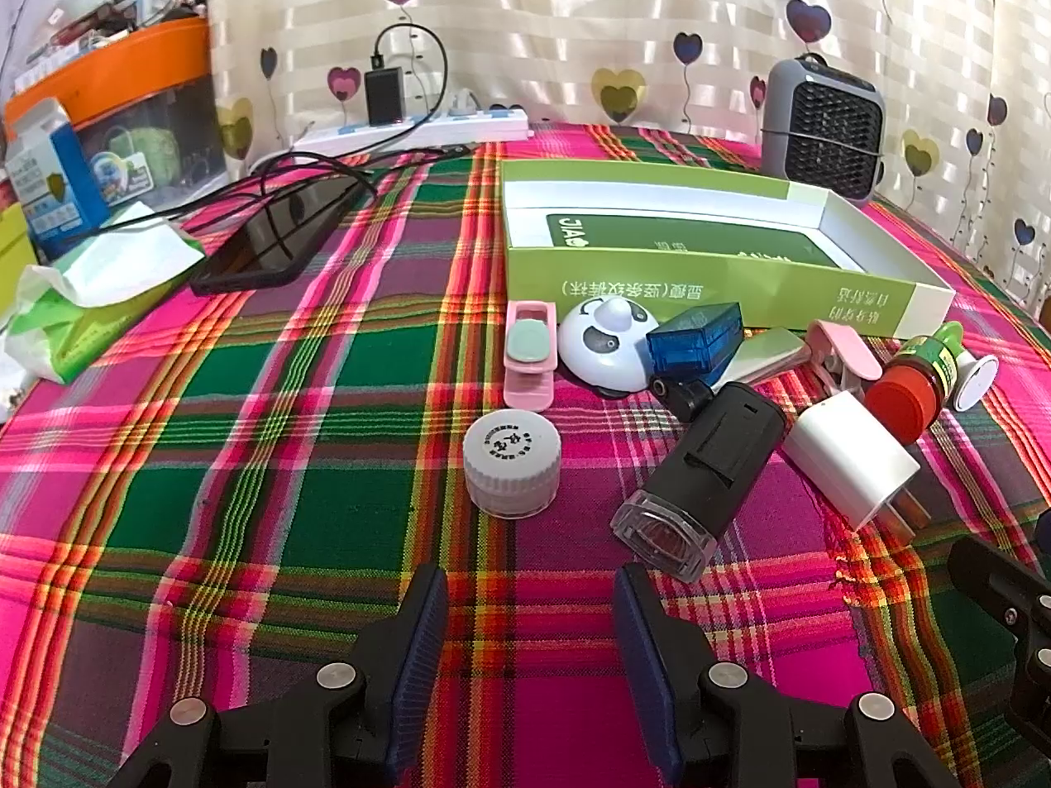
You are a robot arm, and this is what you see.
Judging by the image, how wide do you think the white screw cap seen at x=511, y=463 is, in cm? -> I'd say 2.6 centimeters.
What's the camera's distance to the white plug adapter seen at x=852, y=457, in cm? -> Around 13.3 centimeters.
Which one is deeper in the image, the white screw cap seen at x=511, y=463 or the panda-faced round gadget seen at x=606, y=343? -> The panda-faced round gadget lies farther out.
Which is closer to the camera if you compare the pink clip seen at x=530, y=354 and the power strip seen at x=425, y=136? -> The nearer one is the pink clip.
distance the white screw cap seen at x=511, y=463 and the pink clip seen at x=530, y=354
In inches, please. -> Best guess: 1.7 inches.
